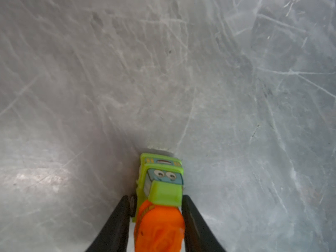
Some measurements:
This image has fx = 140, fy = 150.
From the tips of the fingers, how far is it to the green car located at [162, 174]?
2.5 centimetres.
